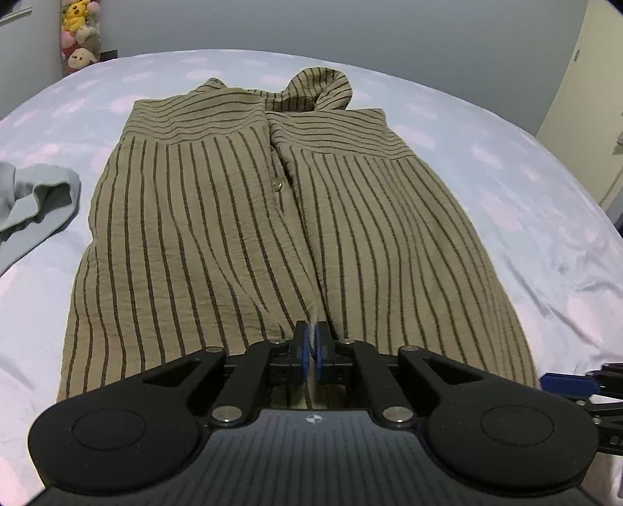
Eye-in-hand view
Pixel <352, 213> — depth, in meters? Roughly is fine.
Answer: 0.21 meters, roughly.
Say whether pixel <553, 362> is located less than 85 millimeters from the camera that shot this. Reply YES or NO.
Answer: NO
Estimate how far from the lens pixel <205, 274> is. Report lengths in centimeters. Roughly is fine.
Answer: Looks like 15 centimeters.
